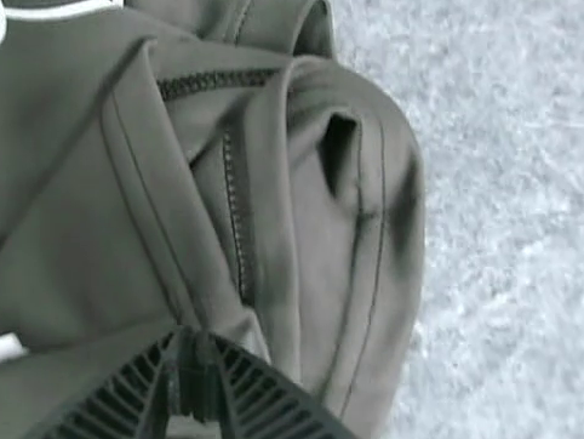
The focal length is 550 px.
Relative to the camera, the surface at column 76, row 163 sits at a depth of 144 mm.
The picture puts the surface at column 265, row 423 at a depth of 95 mm.
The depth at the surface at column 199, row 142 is 146 mm.
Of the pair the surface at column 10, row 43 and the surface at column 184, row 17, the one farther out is the surface at column 184, row 17.
